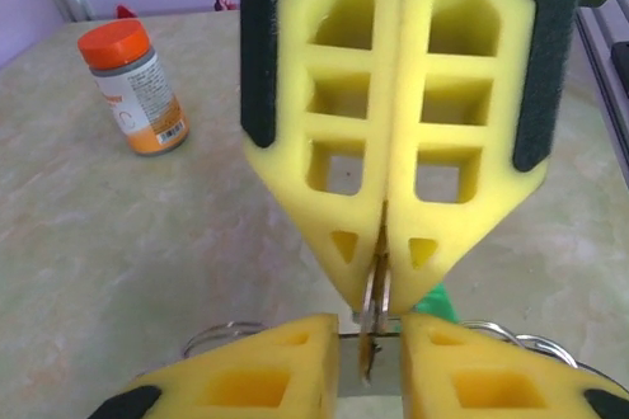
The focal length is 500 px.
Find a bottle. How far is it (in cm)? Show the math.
Position in the image: (117, 52)
Edges: (104, 24), (167, 150)
Apparent size = √((167 − 104)² + (150 − 24)²) = 141 px
Physical size ≈ 11.5 cm
Distance from the camera = focal length × physical size ÷ apparent size = 500 × 11.5 ÷ 141 = 40.8 cm
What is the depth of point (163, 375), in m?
0.07
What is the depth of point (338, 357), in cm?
9.6
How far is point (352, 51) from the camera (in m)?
0.08
